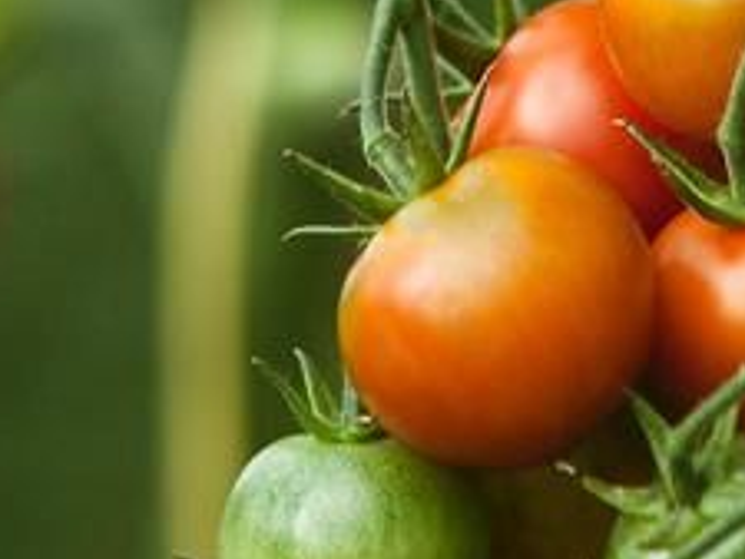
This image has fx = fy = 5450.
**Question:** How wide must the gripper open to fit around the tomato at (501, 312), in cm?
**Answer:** 3.0

